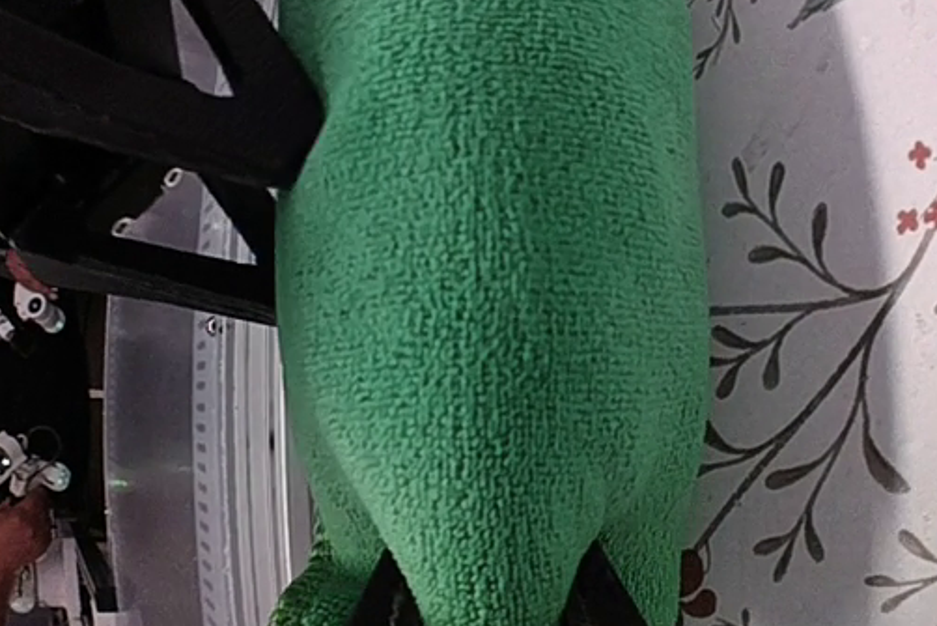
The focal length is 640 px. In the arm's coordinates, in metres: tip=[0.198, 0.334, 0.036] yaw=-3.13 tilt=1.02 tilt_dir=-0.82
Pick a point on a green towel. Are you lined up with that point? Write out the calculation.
Green towel: at (493, 290)
Going straight down, the gripper lands at: (494, 554)
Error right in the picture ~ 0.024 m
Error up in the picture ~ 0.039 m
Picture right, in the arm's axes = (cos(yaw), sin(yaw)) = (cos(-3.13), sin(-3.13)) = (-1.000, -0.012)
Picture up, in the arm's axes = (-sin(yaw), cos(yaw)) = (0.012, -1.000)
Move = error right * picture right + error up * picture up = 0.024 * (-1.000, -0.012) + 0.039 * (0.012, -1.000) = (-0.024, -0.039) m
Target = tip + move = (0.198, 0.334) + (-0.024, -0.039) = (0.174, 0.295) m
Length of the move = sqrt((-0.024)**2 + (-0.039)**2) = 0.046 m
Lined up (within 0.02 m)? 0.046 >= 0.02, so no
